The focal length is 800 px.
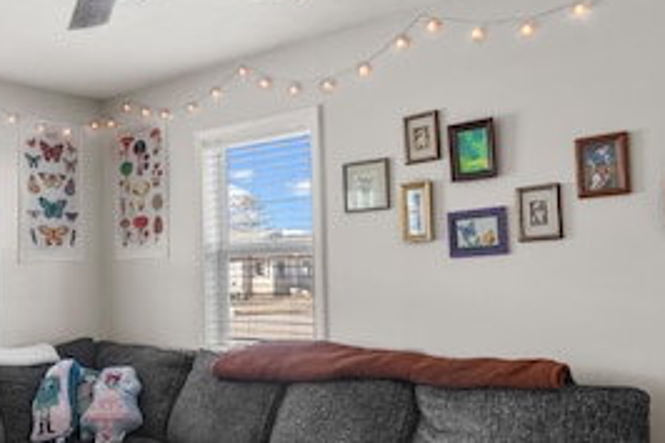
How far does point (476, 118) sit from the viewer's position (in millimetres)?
3593

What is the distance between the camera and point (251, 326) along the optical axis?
14.3 feet

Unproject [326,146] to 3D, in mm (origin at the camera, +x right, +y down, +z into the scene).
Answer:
(-57, -360, 4052)

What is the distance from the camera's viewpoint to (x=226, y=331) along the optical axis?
176 inches

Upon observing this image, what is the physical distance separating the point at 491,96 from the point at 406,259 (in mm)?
771

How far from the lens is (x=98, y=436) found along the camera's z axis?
12.3 ft

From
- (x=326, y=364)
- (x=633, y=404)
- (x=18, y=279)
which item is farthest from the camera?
(x=18, y=279)

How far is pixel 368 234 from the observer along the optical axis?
153 inches

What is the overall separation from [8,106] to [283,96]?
1642 millimetres

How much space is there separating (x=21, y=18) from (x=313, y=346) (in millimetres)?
2004

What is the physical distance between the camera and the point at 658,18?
3.21 metres

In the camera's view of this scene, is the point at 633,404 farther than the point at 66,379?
No

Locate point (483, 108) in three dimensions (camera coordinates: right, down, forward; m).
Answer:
(0.58, -0.45, 3.58)

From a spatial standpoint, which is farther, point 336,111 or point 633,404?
point 336,111

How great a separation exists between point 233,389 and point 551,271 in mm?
1491

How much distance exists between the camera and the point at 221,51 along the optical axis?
4.22 meters

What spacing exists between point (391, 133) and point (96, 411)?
194cm

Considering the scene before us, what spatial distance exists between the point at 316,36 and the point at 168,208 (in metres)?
1.31

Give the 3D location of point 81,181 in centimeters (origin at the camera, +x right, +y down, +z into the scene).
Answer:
(-158, -26, 488)

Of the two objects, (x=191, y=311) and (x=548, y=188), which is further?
(x=191, y=311)

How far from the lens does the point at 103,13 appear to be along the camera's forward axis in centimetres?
257

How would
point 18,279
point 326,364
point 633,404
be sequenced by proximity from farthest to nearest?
point 18,279 > point 326,364 > point 633,404

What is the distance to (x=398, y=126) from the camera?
382 cm
